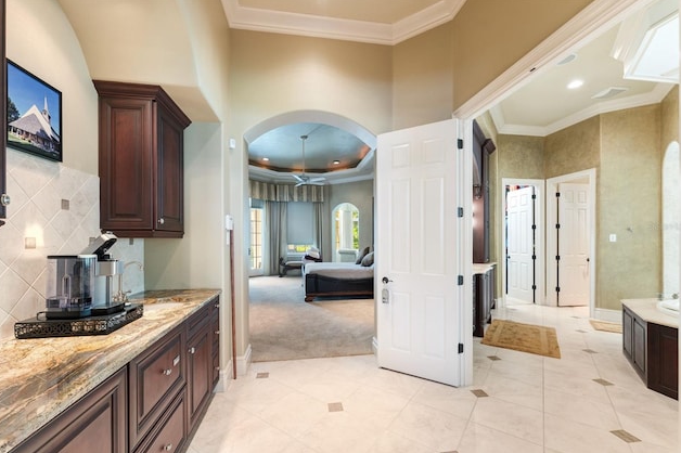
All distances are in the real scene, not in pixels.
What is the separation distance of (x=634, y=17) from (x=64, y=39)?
419 cm

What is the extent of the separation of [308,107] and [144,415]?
2.70m

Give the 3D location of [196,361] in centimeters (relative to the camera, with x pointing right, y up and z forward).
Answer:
(-97, -91, 197)

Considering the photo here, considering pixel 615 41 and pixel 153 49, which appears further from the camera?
pixel 615 41

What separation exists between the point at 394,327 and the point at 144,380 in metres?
2.14

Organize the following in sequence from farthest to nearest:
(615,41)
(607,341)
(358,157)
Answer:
(358,157)
(607,341)
(615,41)

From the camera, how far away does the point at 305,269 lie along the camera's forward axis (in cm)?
652

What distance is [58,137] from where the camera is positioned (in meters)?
1.63

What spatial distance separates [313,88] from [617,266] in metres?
5.19

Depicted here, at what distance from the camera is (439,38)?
286cm

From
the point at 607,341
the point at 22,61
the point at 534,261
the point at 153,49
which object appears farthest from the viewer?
the point at 534,261

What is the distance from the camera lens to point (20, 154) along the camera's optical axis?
4.63 ft

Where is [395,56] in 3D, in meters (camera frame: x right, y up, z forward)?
(0.58, 1.80, 3.12)

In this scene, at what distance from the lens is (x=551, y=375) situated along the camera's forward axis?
2.84 metres

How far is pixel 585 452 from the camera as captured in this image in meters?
1.83

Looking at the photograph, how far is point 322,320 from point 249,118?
3.17 m

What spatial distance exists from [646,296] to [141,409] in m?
6.23

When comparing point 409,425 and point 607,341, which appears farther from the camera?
point 607,341

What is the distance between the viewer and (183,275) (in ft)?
8.34

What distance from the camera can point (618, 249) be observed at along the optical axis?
14.8 ft

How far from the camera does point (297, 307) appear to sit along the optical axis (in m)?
5.52

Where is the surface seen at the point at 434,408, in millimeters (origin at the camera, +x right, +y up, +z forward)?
(729, -1416, 2290)
